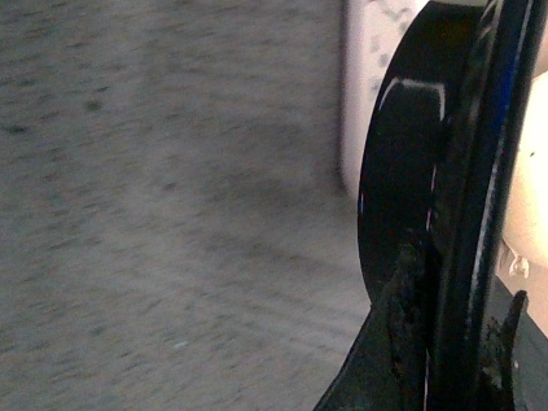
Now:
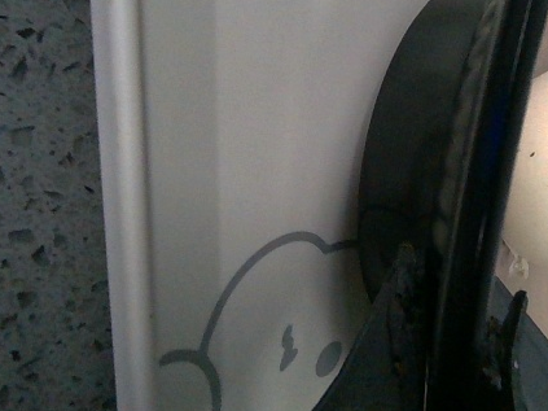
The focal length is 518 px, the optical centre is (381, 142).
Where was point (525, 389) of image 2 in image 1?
on the gripper
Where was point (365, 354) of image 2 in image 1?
on the gripper
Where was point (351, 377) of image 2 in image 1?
on the gripper
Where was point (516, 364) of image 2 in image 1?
on the gripper
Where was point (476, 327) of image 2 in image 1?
on the gripper
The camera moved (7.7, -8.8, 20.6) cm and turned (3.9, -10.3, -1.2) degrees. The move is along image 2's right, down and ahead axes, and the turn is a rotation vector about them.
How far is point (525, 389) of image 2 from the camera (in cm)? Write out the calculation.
In image 1: it moves with the camera, so can't triangulate
Estimated depth ≈ 6.2 cm
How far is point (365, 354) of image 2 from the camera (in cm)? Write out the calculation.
In image 1: it moves with the camera, so can't triangulate
Estimated depth ≈ 6.9 cm
